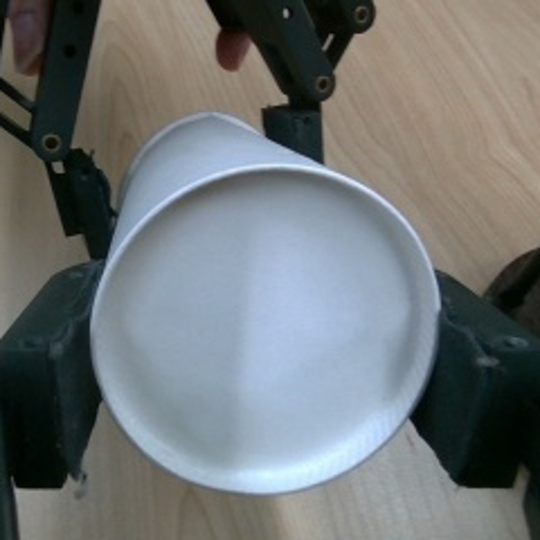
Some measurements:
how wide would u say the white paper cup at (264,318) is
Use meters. It measures about 0.06 meters.
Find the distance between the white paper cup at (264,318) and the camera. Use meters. Depth: 0.08 meters.
